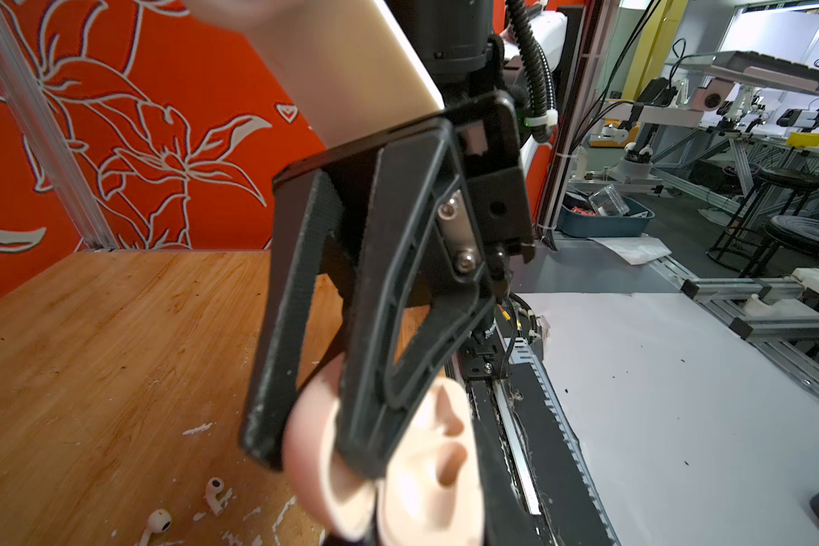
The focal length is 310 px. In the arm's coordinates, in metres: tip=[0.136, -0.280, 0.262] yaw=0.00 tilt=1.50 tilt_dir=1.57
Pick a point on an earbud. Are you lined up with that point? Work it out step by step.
Earbud: pixel (216, 484)
Going straight down, the gripper lands at: (426, 437)
Error right in the picture: about -0.201 m
Error up in the picture: about 0.097 m, ignoring height (the point only appears below the landing spot because of the viewpoint)
Picture right, in the arm's axes = (cos(yaw), sin(yaw)) = (cos(0.00), sin(0.00)) = (1.000, 0.000)
Picture up, in the arm's axes = (-sin(yaw), cos(yaw)) = (0.000, 1.000)
Move = error right * picture right + error up * picture up = -0.201 * (1.000, 0.000) + 0.097 * (0.000, 1.000) = (-0.201, 0.097) m
New position = tip + move = (0.136, -0.280) + (-0.201, 0.097) = (-0.065, -0.183) m
Distance to move = sqrt((-0.201)^2 + 0.097^2) = 0.223 m
Lined up (within 0.02 m)? 0.223 >= 0.02, so no
